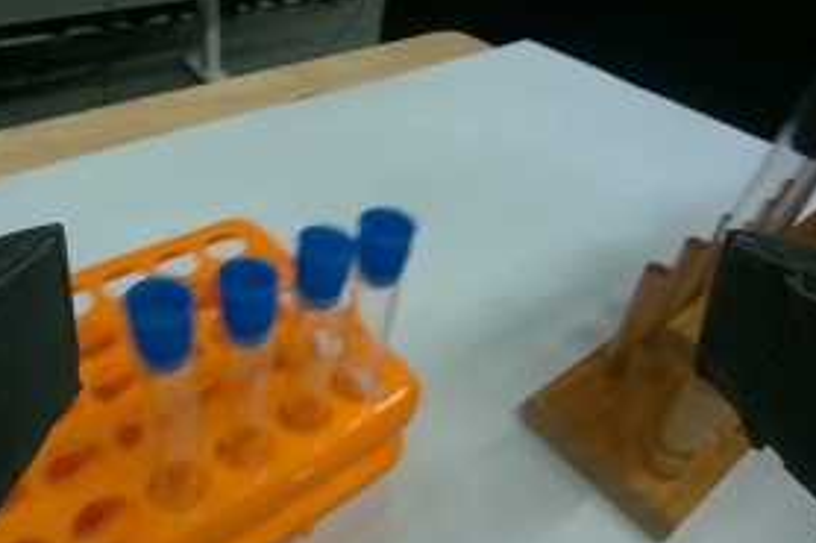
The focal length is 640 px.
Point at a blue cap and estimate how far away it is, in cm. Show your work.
Pixel: (245, 277)
Edge pixels: (248, 259), (248, 344)
Size in the image = 344 − 259 = 85 px
True size ≈ 2.1 cm
Depth = focal length × true size ÷ size in the image = 640 × 2.1 ÷ 85 = 15.8 cm
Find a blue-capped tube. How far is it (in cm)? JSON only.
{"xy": [383, 242], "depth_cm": 17.3}
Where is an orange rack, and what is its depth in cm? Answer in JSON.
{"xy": [80, 523], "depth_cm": 17.7}
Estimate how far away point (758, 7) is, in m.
0.86
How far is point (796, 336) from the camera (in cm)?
6.9
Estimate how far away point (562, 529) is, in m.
0.23
